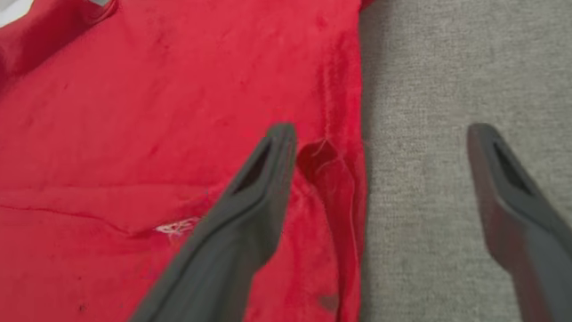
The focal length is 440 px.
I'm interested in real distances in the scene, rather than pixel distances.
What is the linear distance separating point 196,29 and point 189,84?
1.82 inches

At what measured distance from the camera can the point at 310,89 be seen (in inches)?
8.02

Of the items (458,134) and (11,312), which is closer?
(458,134)

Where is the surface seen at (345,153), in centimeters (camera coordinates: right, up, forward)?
(2.4, 0.3, 17.7)

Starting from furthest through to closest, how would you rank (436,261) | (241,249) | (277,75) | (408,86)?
(277,75)
(408,86)
(436,261)
(241,249)

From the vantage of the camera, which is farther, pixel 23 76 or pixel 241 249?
pixel 23 76

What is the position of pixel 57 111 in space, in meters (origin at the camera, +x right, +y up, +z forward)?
(-0.134, 0.031, 0.286)

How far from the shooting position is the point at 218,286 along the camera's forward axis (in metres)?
0.073

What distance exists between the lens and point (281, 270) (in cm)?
17.2

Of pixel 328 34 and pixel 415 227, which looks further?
pixel 328 34

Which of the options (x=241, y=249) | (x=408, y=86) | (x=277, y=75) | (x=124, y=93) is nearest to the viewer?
(x=241, y=249)

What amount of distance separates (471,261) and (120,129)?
0.632ft

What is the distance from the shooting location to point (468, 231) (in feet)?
0.498

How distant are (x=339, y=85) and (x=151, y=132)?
0.106 meters

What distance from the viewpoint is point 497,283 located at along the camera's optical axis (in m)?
0.141

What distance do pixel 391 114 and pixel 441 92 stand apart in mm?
24

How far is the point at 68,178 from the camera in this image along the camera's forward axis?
0.251 metres

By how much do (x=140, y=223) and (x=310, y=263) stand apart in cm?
8.3

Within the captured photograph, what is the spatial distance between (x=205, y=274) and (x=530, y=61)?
16.3 centimetres

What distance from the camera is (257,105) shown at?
8.66 inches

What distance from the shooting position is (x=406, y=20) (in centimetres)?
21.0

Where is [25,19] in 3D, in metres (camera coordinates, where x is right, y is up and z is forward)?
(-0.172, 0.096, 0.316)

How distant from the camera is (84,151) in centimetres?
25.7
